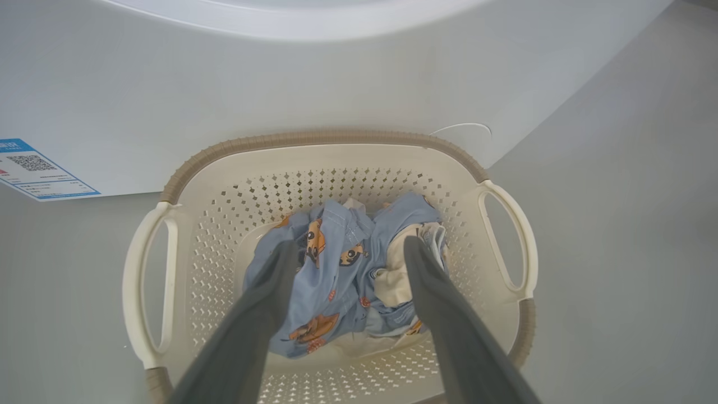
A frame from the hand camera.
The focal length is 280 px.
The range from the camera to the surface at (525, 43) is 22.2 cm.
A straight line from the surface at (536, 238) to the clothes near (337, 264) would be 34.7 cm long.
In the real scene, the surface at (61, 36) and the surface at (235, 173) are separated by 14.6 cm, point to point.
